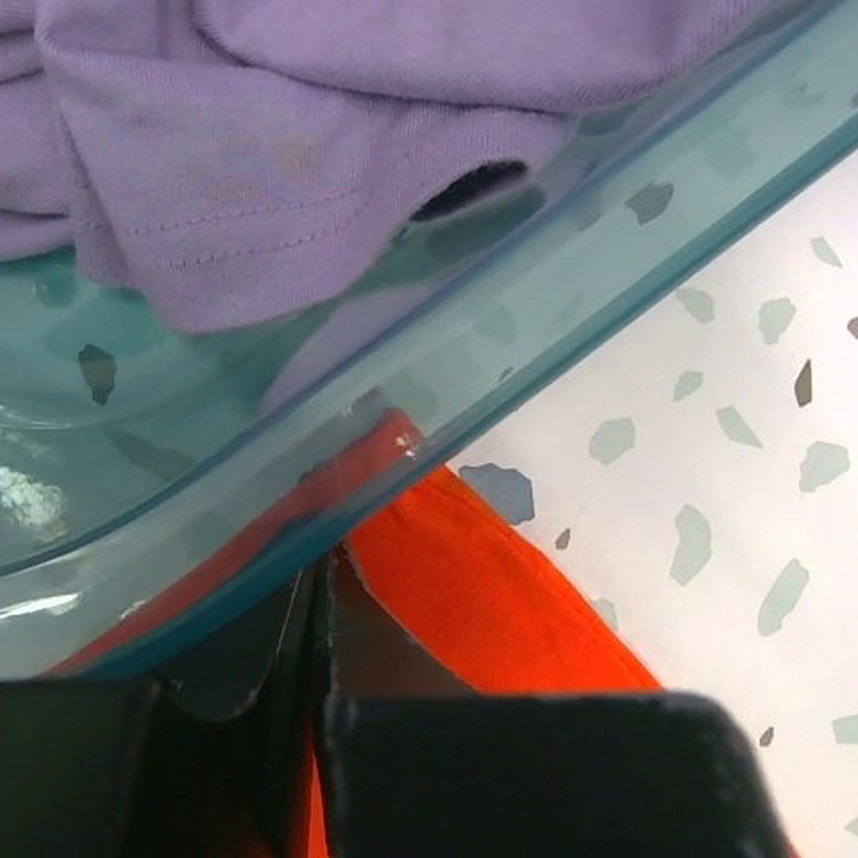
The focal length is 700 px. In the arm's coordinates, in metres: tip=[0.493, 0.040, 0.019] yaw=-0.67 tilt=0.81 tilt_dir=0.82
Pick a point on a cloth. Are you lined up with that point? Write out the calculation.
Cloth: at (229, 152)
Spot straight below the gripper: (319, 545)
Offset right in the picture ≈ -0.017 m
Offset up in the picture ≈ 0.072 m
Picture right, in the arm's axes = (cos(yaw), sin(yaw)) = (cos(-0.67), sin(-0.67)) = (0.784, -0.621)
Picture up, in the arm's axes = (-sin(yaw), cos(yaw)) = (0.621, 0.784)
Move = offset right × picture right + offset up × picture up = -0.017 × (0.784, -0.621) + 0.072 × (0.621, 0.784) = (0.031, 0.067) m
Goal = tip + move = (0.493, 0.040) + (0.031, 0.067) = (0.524, 0.107) m
Distance to move = √(0.031² + 0.067²) = 0.074 m
Lined up (within 0.02 m)? 0.074 ≥ 0.02, so no
